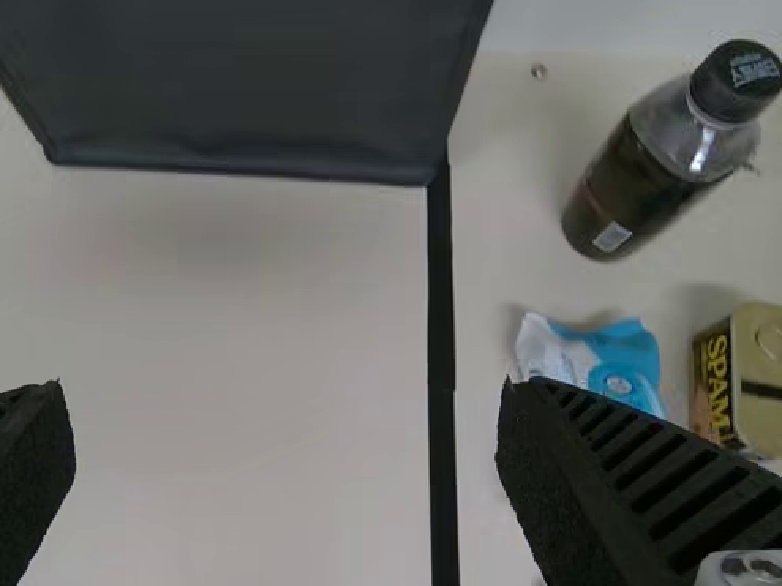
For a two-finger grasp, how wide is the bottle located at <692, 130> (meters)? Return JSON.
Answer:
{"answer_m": 0.068}
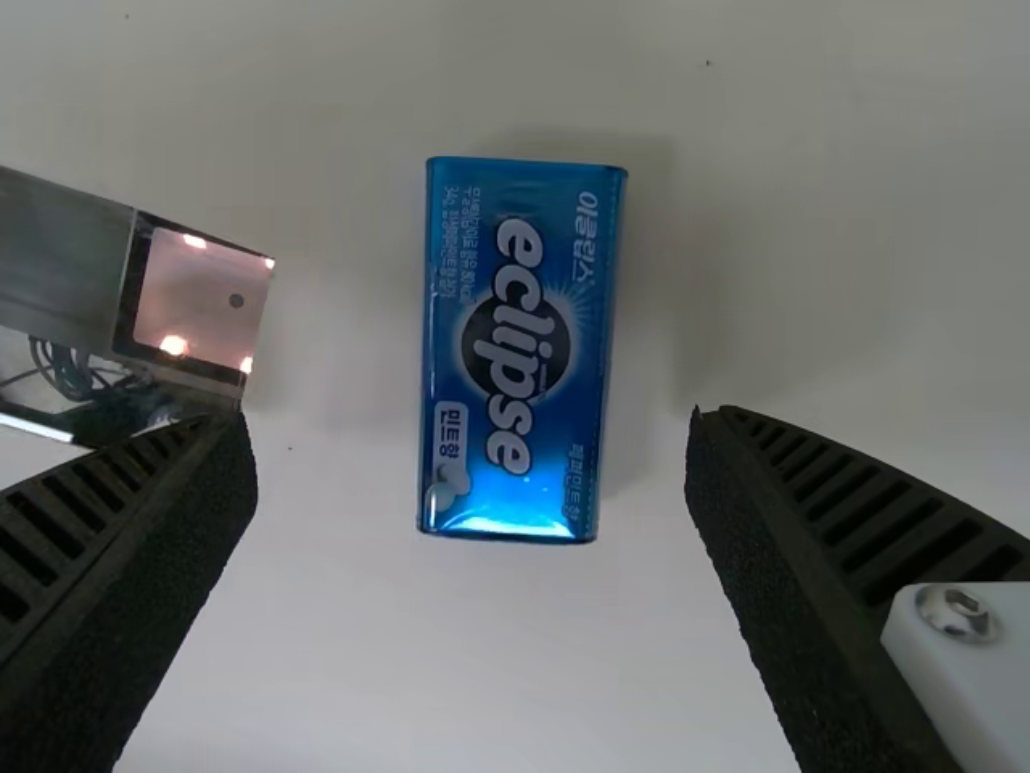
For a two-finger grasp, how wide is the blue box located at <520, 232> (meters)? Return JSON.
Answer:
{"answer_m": 0.037}
